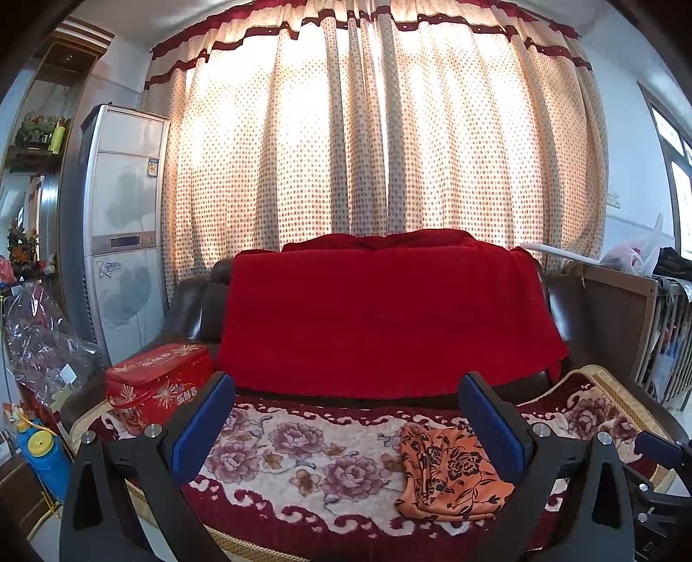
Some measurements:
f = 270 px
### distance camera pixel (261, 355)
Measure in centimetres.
88.6 cm

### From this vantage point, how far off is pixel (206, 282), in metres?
1.186 m

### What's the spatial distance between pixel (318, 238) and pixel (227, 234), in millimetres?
482 mm

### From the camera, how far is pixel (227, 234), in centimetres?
120.7 cm

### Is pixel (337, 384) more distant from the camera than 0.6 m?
Yes

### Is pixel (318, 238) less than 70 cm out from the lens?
No

